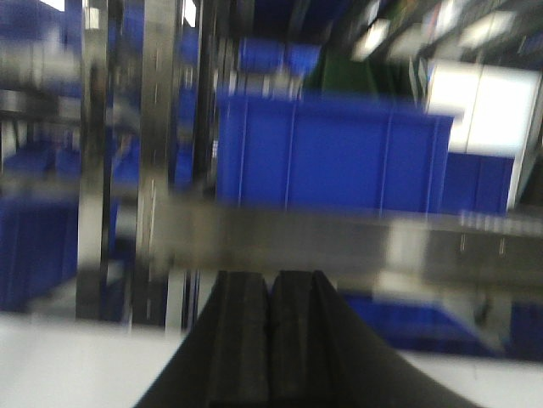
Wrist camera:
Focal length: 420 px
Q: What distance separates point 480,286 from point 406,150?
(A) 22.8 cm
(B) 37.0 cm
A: (A)
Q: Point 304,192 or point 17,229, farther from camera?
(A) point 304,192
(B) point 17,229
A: (B)
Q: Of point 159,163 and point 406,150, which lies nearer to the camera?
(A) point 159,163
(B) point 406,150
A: (B)
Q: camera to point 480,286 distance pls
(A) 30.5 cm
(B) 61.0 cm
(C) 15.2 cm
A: (B)
